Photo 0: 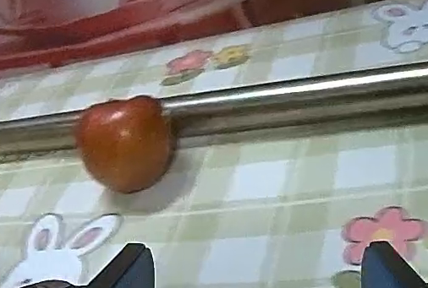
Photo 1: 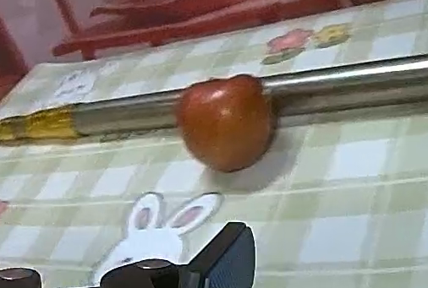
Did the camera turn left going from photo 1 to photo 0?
No
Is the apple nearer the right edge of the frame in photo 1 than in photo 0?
Yes
